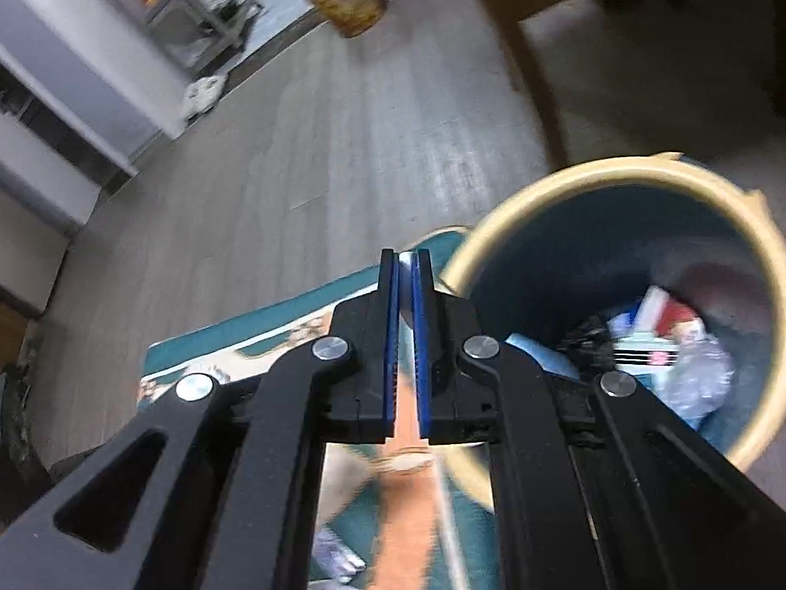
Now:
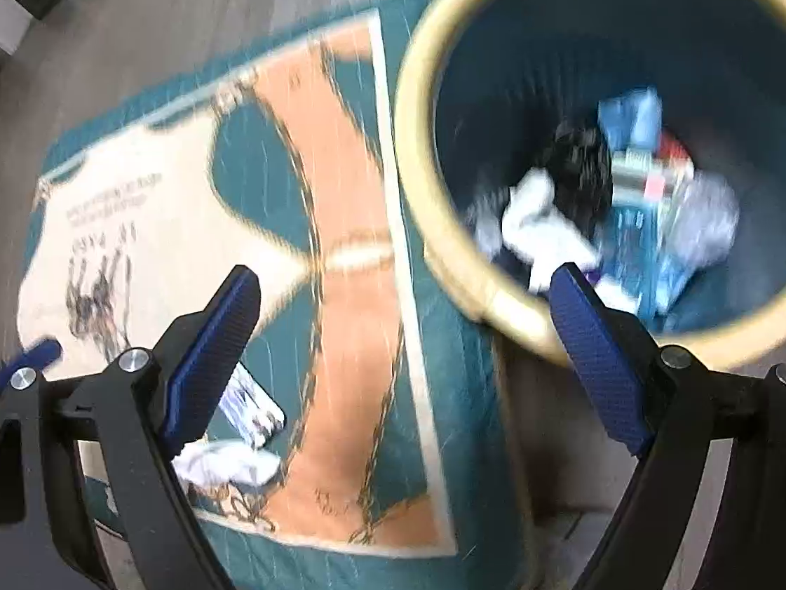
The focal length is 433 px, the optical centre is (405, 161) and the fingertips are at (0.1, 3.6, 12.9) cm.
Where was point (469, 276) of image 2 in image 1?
[474, 482]
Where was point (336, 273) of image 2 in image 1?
[393, 472]
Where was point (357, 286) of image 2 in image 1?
[407, 481]
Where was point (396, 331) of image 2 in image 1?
[435, 509]
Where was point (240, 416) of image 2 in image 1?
[330, 564]
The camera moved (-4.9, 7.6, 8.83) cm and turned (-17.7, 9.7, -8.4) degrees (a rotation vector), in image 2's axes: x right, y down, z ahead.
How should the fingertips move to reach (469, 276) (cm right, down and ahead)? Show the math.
Match in image 1: (474, 482)
Lens distortion: noticeable, but triangulation still works here
Without the rotation = (474, 482) rotated by (17.7, -9.7, 8.4) degrees = (364, 309)
Disparity in x = 364 - 469 = -105 px
Pixels from centre = 364 - 405 = -41 px
Depth = (focal length × move right - pixels from centre × move ahead) / disparity = (433 × (-4.9) - (-41) × 8.83) / (-105) = (-2121.7 - (-362.03)) / (-105) = -1759.67 / (-105) = 16.8 cm
Right of the camera ≈ 2.6 cm
Down from the camera ≈ 4.6 cm
Offset = (right, down, depth) - fingertips = (2.6, 4.6, 16.8) - (0.1, 3.6, 12.9) = (2.5, 1.0, 3.9) cm
Would closing now pinch that exact spot? no
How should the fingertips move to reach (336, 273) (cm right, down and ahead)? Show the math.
Match in image 1: (393, 472)
Lens distortion: too large to triangulate
Depth by eye ≈ 22.5 cm
Right of the camera ≈ -3.7 cm
Down from the camera ≈ 6.0 cm
Offset = (right, down, depth) - fingertips = (-3.7, 6.0, 22.5) - (0.1, 3.6, 12.9) = (-3.8, 2.4, 9.6) cm
Would closing now pinch that exact spot? no
